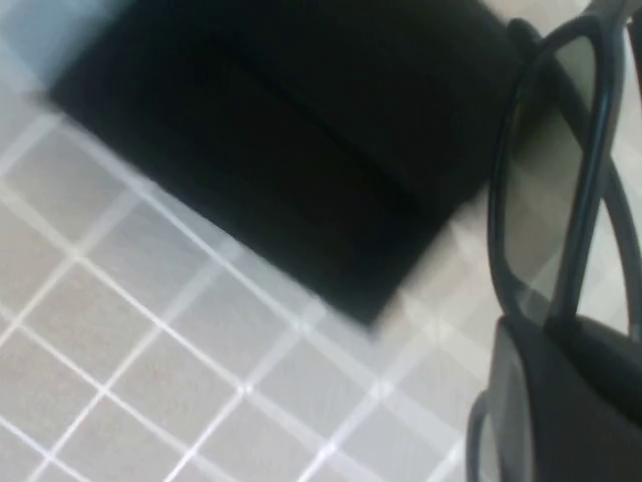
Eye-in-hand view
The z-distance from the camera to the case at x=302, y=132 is 9.9in.
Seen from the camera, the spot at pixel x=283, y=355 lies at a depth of 10.7in.
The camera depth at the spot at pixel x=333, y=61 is 9.7in.
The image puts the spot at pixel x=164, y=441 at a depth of 10.8in.
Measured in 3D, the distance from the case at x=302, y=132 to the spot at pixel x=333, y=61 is 1.2in.
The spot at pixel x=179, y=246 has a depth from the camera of 10.5in.
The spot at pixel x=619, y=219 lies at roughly 10.9in from the camera.
